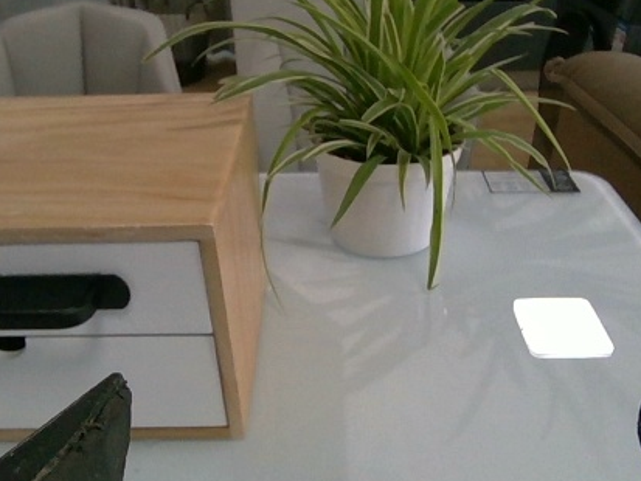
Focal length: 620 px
What's the z-distance of the spot at x=450, y=5 from the camera? Answer in a sentence.
Answer:
It's about 0.604 metres away.
How much distance lies between the spot at x=224, y=340 and the spot at x=256, y=269, point to point? Answer in a sentence.
Answer:
That's roughly 0.168 metres.
What's the distance from my viewpoint to the spot at x=401, y=365? Tell me briefly.
Answer:
Estimated at 0.598 metres.
From where this photo was taken, how far away is the spot at x=224, y=340? Tell me briefly.
Answer:
Estimated at 0.452 metres.
Is the spot at x=270, y=309 in front of the spot at x=483, y=190, as seen from the camera? Answer yes or no.
Answer:
yes
How far off is the spot at x=391, y=307 from the spot at x=483, y=190? Tell me briefly.
Answer:
~0.322 metres
What's the camera depth reading for the spot at x=391, y=307? Tell me briefly.
Answer:
0.675 metres from the camera.
